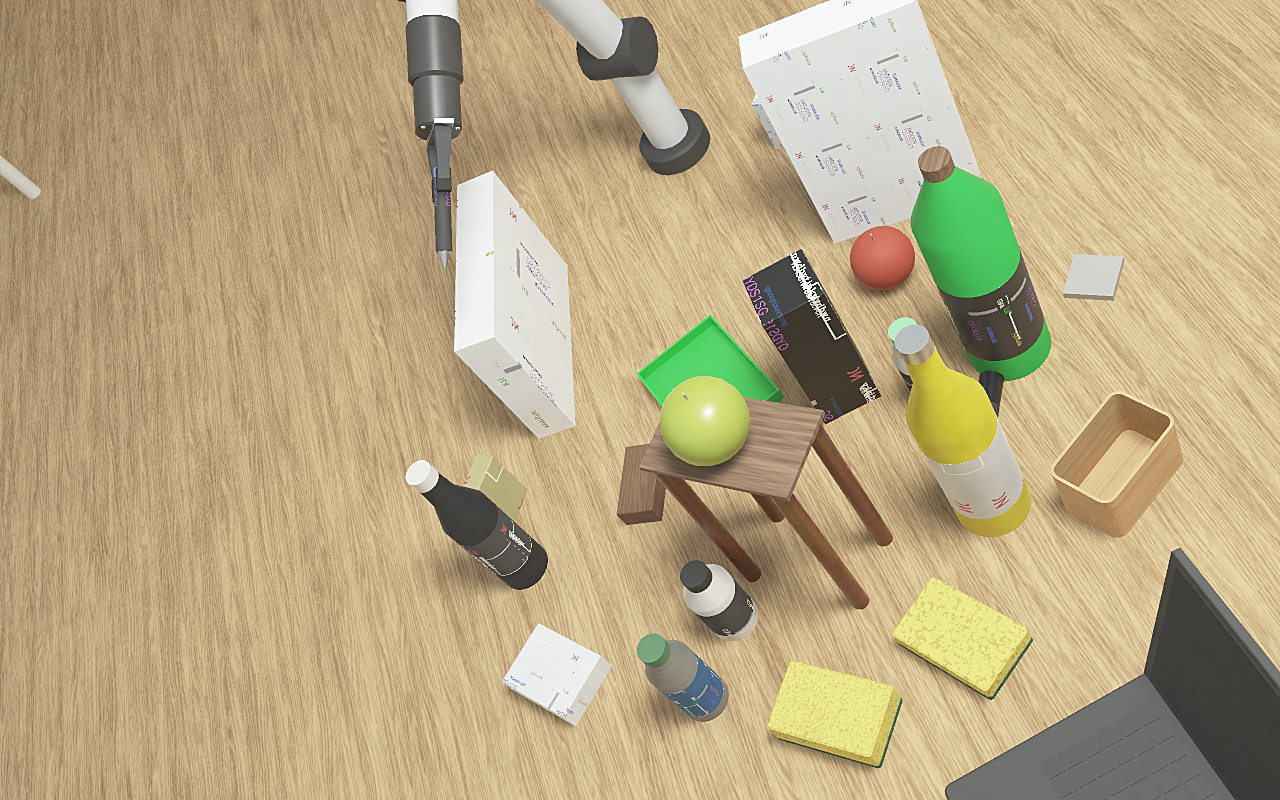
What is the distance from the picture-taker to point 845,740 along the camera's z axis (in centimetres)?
124.6

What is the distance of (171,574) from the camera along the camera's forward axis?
1832mm

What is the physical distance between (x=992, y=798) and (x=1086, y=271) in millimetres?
579

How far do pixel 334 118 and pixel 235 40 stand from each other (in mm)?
450

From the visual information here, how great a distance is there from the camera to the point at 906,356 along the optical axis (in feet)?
3.690

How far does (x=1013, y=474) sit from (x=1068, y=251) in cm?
33.0

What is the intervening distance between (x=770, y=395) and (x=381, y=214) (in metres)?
0.819

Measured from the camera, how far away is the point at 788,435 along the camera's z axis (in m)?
1.193

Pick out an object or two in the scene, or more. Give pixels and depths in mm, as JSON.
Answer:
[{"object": "box", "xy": [811, 336], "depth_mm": 1374}, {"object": "bottle", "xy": [683, 677], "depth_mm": 1287}]

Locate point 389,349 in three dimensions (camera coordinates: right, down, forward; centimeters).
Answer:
(-35.4, -7.1, 188.4)

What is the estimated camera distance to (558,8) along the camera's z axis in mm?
1570

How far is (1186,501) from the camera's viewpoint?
126.3 centimetres

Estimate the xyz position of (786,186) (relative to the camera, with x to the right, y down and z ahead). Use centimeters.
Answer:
(18.9, -27.5, 171.3)

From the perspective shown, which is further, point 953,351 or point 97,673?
point 97,673

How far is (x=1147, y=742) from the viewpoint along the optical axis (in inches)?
45.32

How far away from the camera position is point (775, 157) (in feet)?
5.743

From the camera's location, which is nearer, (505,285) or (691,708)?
(691,708)

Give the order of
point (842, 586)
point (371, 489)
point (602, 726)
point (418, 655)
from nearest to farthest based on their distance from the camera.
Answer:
point (842, 586) → point (602, 726) → point (418, 655) → point (371, 489)
